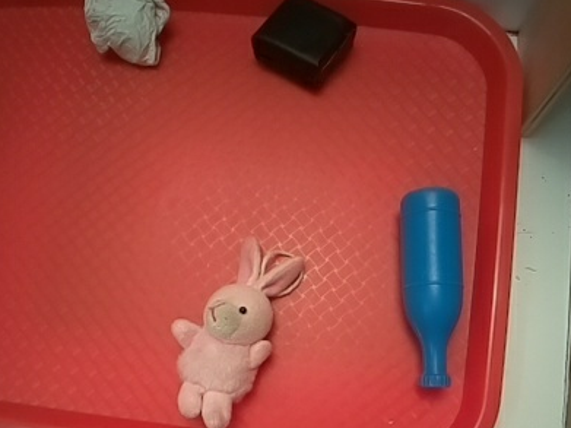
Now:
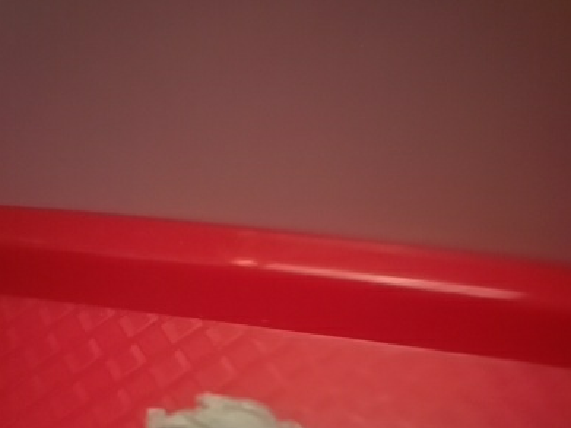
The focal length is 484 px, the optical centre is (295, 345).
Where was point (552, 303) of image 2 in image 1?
out of view
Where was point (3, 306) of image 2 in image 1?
[2, 10]
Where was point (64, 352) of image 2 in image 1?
[28, 24]
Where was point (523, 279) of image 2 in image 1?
out of view
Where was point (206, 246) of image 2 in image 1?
out of view
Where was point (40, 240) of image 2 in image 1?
out of view
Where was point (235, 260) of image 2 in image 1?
out of view
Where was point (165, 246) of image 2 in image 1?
out of view
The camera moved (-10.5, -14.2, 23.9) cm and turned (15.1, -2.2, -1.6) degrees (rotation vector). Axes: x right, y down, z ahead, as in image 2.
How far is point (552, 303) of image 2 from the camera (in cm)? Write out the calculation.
Same point in image 1: out of view, so can't triangulate
Depth ~ 11.6 cm
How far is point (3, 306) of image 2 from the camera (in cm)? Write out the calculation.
Same point in image 1: (2, 10)
Lens distortion: too large to triangulate
Depth ~ 13.9 cm
